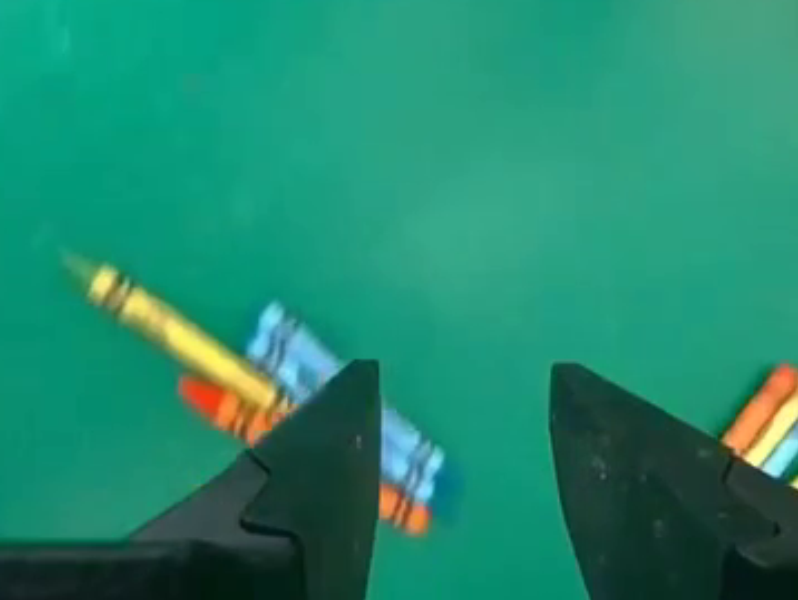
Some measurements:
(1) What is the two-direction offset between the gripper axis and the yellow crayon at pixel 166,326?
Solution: left: 3.3 in, down: 1.5 in
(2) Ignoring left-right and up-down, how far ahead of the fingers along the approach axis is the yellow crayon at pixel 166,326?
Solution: 4.2 in
